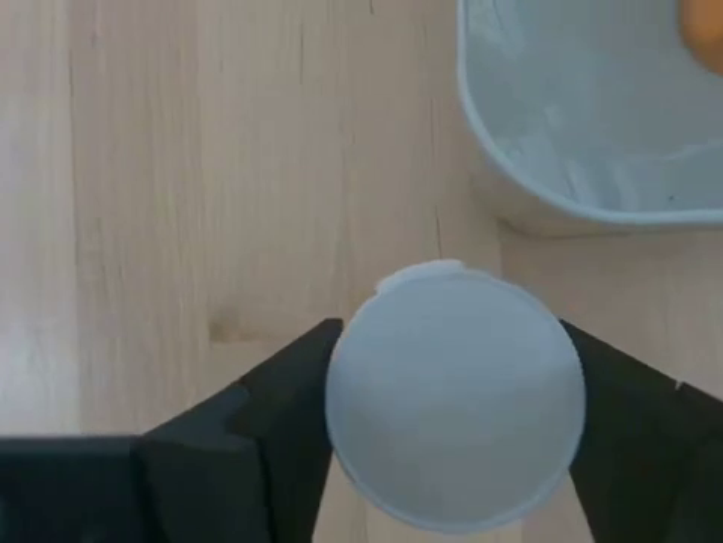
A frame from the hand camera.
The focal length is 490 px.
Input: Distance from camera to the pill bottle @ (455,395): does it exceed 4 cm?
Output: yes
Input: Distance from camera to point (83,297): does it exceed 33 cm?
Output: no
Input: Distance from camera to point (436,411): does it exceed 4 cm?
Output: yes
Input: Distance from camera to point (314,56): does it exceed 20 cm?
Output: no
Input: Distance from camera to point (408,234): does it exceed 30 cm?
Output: no
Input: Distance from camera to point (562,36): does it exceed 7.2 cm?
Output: yes
